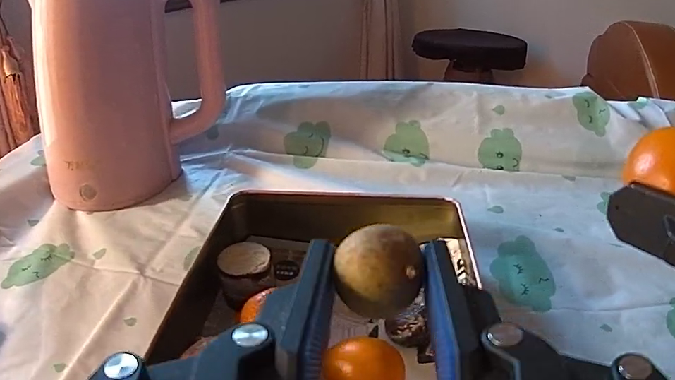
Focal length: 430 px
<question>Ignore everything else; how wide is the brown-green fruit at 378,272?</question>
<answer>0.9 in</answer>
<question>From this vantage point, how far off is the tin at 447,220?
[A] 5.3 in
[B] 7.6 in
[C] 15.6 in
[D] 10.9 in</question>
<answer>D</answer>
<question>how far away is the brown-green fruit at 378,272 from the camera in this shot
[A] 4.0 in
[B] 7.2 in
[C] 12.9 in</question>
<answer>A</answer>
